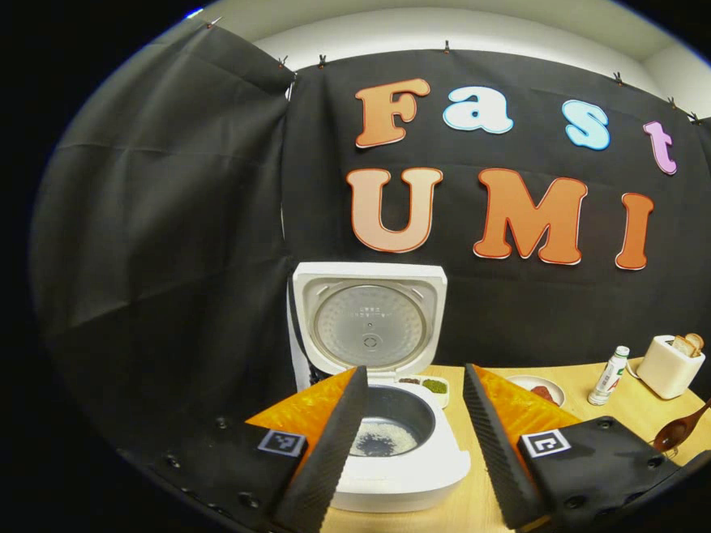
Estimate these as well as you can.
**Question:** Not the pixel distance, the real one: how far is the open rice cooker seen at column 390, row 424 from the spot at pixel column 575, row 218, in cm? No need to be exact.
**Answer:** 82

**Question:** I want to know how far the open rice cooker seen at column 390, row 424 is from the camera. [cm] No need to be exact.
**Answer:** 44

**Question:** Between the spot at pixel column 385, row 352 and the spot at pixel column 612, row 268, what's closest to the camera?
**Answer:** spot at pixel column 385, row 352

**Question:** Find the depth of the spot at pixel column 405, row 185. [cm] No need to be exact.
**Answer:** 80

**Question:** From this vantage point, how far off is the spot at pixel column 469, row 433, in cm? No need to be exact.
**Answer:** 40

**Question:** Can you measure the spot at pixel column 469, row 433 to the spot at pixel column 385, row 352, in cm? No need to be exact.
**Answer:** 29

